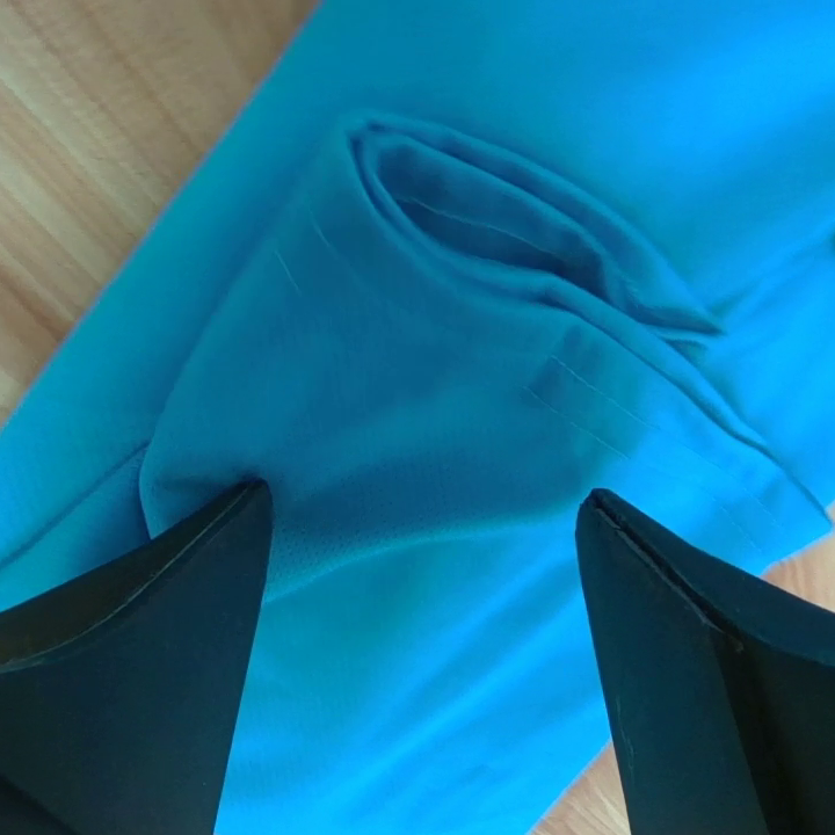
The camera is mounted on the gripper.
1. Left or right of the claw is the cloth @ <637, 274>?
right
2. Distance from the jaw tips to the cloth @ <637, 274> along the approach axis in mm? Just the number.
44
